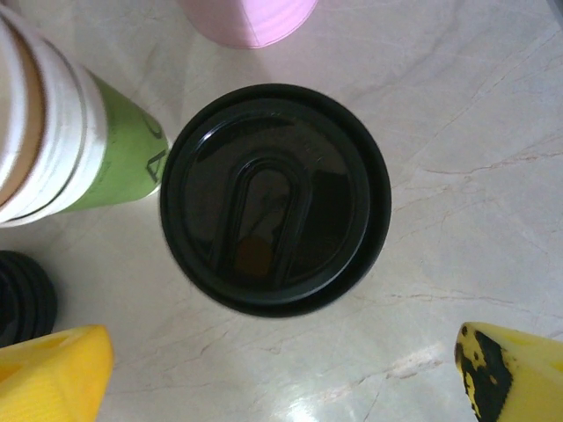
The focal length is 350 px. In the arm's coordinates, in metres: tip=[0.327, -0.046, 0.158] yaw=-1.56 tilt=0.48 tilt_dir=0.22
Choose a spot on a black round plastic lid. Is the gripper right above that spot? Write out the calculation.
Black round plastic lid: at (239, 226)
Where the gripper would land: (291, 311)
Offset right in the picture ≈ -0.019 m
Offset up in the picture ≈ 0.031 m
Picture right, in the arm's axes = (cos(yaw), sin(yaw)) = (cos(-1.56), sin(-1.56)) = (0.011, -1.000)
Picture up, in the arm's axes = (-sin(yaw), cos(yaw)) = (1.000, 0.011)
Move = offset right × picture right + offset up × picture up = -0.019 × (0.011, -1.000) + 0.031 × (1.000, 0.011) = (0.031, 0.019) m
Target = tip + move = (0.327, -0.046) + (0.031, 0.019) = (0.358, -0.027) m
Distance to move = √(0.031² + 0.019²) = 0.036 m
Lined up (within 0.02 m)? 0.036 ≥ 0.02, so no
